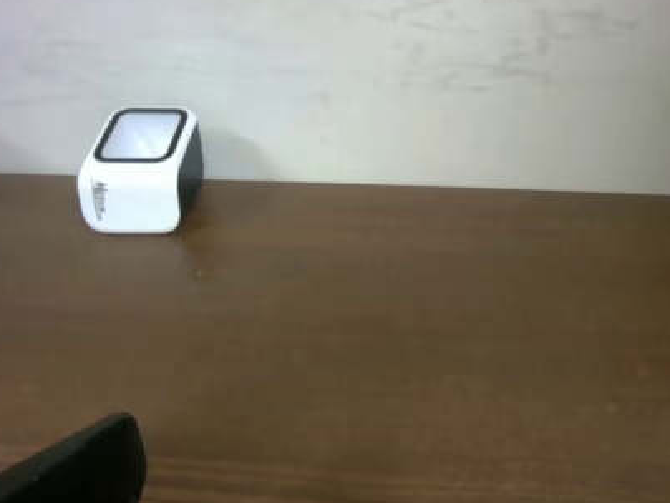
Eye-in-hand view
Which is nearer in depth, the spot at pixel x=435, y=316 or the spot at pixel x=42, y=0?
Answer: Of the spot at pixel x=42, y=0 and the spot at pixel x=435, y=316, the one nearer the lens is the spot at pixel x=435, y=316.
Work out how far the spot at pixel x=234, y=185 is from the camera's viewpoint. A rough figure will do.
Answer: In camera coordinates, the spot at pixel x=234, y=185 has a depth of 64cm.
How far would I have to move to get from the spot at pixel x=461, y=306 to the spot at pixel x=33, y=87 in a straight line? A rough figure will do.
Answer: A straight line from the spot at pixel x=461, y=306 to the spot at pixel x=33, y=87 would be 52cm long.
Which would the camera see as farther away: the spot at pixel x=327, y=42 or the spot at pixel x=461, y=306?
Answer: From the camera's viewpoint, the farther of the spot at pixel x=327, y=42 and the spot at pixel x=461, y=306 is the spot at pixel x=327, y=42.
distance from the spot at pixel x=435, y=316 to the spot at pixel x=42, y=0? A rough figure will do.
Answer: The vector from the spot at pixel x=435, y=316 to the spot at pixel x=42, y=0 has a length of 51cm.
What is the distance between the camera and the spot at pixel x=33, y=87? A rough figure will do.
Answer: The spot at pixel x=33, y=87 appears at a camera distance of 63cm.
